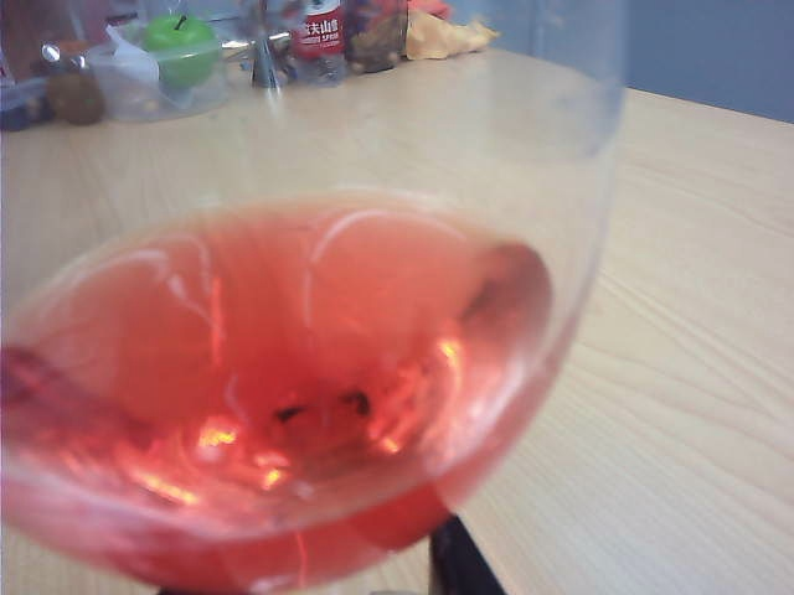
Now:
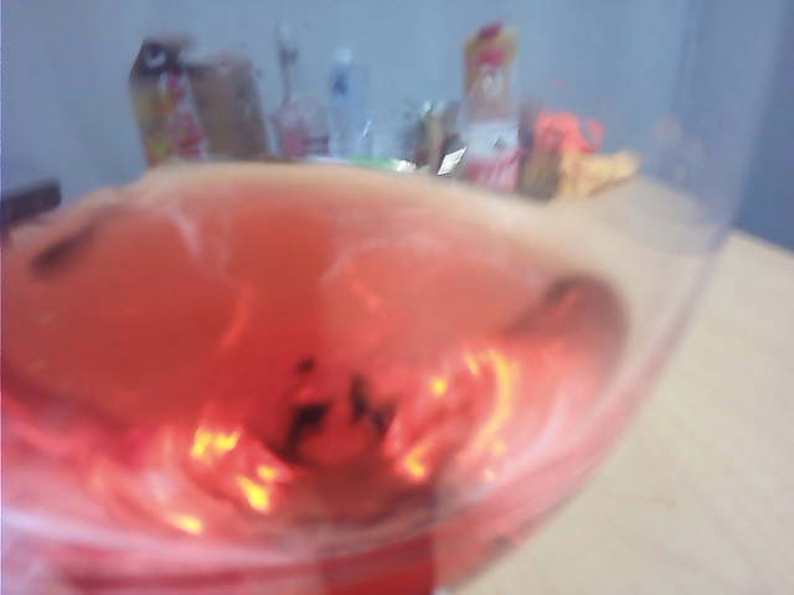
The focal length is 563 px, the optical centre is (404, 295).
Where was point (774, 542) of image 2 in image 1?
[605, 278]
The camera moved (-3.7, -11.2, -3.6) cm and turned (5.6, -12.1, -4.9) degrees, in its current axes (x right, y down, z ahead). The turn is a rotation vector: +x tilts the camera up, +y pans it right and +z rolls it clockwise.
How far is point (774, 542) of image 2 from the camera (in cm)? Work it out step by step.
Match in image 1: (605, 278)
Lens distortion: small
With the camera's turn undone = (605, 278) rotated by (-5.6, 12.1, 4.9) degrees = (752, 359)
Disparity in y = 359 - 542 = -183 px
Pixels from centre = 359 - 295 = 64 px
Depth = (focal length * move down - pixels from centre * move ahead) / disparity = (563 * (-11.2) - 64 * (-3.6)) / (-183) = (-6305.6 - (-230.4)) / (-183) = -6075.2 / (-183) = 33.2 cm
